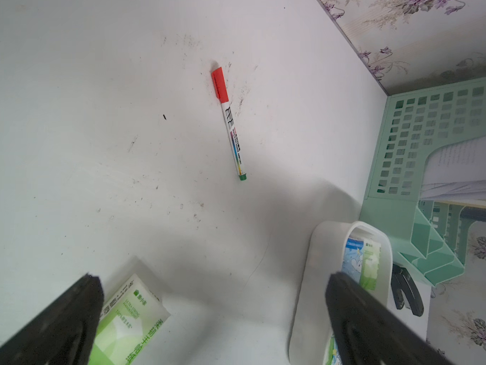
Query: How distant is the green tissue packet at pixel (126, 323) from the gripper fingertips?
(A) 0.111 m
(B) 0.186 m
Result: B
Query: The red-capped marker at pixel (228, 123): still ahead of the fingertips after they advance 0.5 m in the direction they face?
(A) No
(B) Yes
Result: A
Query: What's the lateral misalignment of the red-capped marker at pixel (228, 123) relative to the jaws?
Result: Right by 0.017 m.
